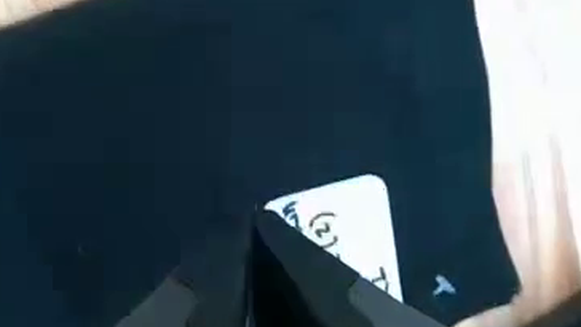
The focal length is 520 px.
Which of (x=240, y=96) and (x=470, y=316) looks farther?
(x=470, y=316)

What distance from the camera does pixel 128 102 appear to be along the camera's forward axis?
0.397 feet

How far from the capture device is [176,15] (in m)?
0.121

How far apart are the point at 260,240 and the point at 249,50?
0.196 feet

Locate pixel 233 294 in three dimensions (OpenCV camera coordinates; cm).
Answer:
(-0.8, 1.7, 6.7)

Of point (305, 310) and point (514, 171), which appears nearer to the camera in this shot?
point (305, 310)

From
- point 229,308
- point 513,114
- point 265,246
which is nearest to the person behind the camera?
point 229,308

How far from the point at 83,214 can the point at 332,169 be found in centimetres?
7.1

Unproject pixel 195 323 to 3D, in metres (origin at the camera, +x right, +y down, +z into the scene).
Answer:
(-0.011, 0.019, 0.060)

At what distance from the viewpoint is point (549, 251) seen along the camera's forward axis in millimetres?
204

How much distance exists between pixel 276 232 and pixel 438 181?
3.73 inches

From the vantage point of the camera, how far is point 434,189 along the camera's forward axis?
17.2 cm

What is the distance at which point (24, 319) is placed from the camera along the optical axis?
11.9 cm

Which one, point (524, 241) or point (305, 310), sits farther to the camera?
point (524, 241)

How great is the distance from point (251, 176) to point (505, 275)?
107 mm

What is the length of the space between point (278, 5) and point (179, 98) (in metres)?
0.035

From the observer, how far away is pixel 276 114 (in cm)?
14.1

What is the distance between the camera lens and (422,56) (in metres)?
0.157

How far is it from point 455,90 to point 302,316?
0.370 feet

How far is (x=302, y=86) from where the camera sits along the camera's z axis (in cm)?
14.2

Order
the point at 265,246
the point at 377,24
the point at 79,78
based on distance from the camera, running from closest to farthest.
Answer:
the point at 265,246, the point at 79,78, the point at 377,24

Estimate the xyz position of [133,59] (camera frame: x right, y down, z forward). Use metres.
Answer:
(-0.038, -0.025, 0.119)

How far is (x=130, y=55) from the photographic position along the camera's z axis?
118mm
